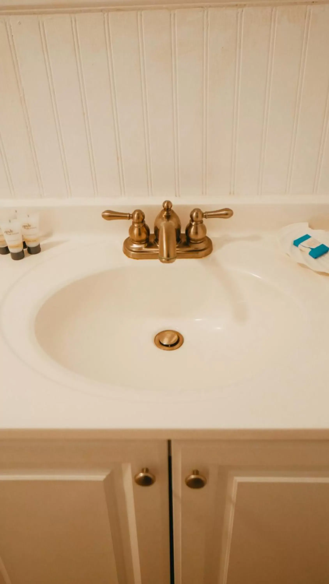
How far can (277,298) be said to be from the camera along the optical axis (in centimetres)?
77

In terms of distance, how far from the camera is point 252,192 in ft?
2.83

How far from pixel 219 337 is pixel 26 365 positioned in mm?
381

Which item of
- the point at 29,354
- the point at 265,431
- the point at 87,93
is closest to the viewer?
the point at 265,431

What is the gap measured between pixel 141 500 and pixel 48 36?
0.80 meters

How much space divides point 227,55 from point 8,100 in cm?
41

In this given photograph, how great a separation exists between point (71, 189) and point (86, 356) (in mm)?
367

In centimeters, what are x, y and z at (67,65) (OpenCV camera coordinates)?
(-17, -41, 73)

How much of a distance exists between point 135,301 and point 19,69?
49 centimetres

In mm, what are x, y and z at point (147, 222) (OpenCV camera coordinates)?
(-38, -154, 893)

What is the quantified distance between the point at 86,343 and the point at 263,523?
43cm

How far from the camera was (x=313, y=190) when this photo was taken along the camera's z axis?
853 millimetres

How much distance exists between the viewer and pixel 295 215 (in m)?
0.87

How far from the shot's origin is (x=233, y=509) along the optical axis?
654mm

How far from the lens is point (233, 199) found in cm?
86

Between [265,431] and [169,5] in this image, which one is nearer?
[265,431]

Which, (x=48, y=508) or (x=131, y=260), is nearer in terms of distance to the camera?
(x=48, y=508)

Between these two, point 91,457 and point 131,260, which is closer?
point 91,457

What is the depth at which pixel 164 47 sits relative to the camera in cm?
71

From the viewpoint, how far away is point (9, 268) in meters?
0.81

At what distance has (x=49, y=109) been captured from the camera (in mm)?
776

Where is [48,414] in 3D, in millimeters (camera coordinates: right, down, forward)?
(-154, 163, 539)

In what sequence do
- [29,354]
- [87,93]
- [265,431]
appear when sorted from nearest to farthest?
1. [265,431]
2. [29,354]
3. [87,93]
